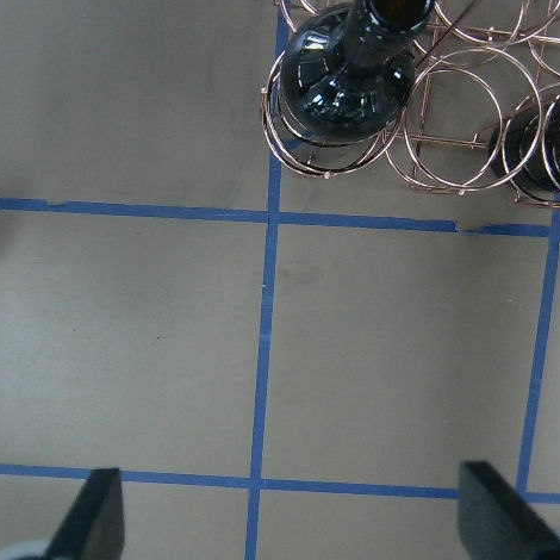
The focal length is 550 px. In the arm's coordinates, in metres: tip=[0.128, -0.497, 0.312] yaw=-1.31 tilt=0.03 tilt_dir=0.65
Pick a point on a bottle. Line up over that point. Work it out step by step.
Bottle: pixel (347, 70)
Where the gripper would land: (265, 311)
Gap right in the image ≈ 0.037 m
Gap up in the image ≈ 0.144 m
Image right, in the arm's axes = (cos(yaw), sin(yaw)) = (cos(-1.31), sin(-1.31)) = (0.258, -0.966)
Image up, in the arm's axes = (-sin(yaw), cos(yaw)) = (0.966, 0.258)
Move = gap right × image right + gap up × image up = 0.037 × (0.258, -0.966) + 0.144 × (0.966, 0.258) = (0.149, 0.001) m
New position = tip + move = (0.128, -0.497) + (0.149, 0.001) = (0.277, -0.496) m
Distance to move = √(0.149² + 0.001²) = 0.149 m
Already lined up (within 0.02 m)? 0.149 ≥ 0.02, so no
